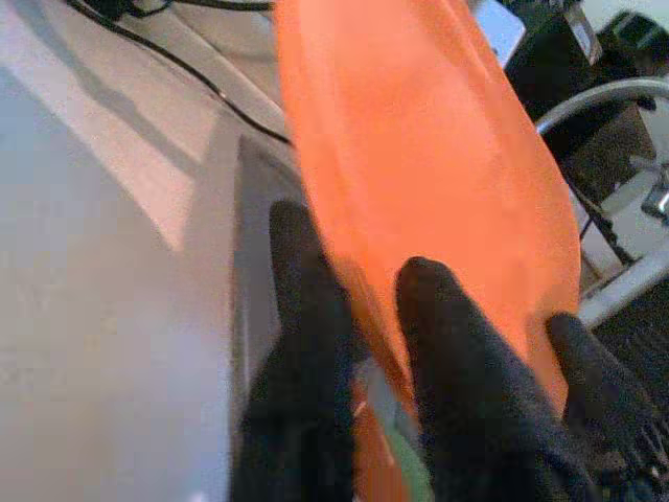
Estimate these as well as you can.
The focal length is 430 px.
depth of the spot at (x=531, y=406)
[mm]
around 60 mm
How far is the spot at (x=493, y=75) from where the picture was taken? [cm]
around 25.3 cm
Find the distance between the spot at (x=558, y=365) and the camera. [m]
around 0.214 m
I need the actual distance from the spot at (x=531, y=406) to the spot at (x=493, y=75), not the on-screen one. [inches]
around 9.6 in
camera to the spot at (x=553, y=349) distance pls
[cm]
around 21.9 cm
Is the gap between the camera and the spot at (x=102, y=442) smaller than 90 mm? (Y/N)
N
